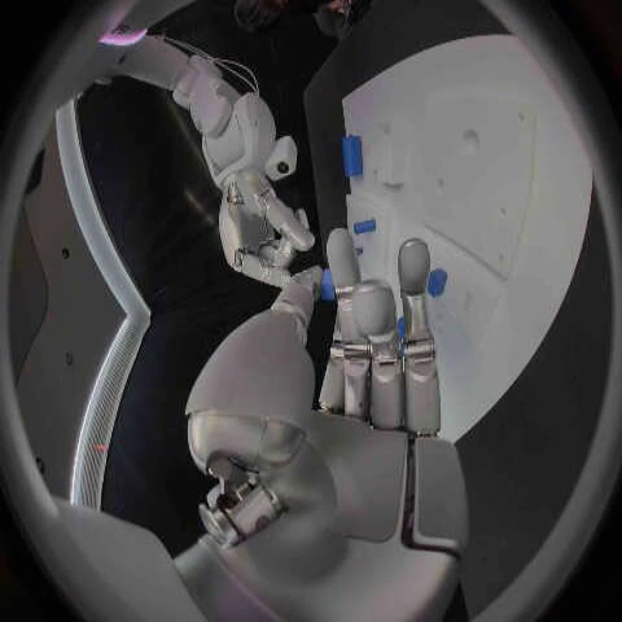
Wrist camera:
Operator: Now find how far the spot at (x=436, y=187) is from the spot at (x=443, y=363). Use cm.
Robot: 17
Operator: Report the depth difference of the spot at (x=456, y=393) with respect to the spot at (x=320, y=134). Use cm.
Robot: -24
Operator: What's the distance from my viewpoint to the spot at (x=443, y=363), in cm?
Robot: 19
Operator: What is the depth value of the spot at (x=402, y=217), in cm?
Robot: 21
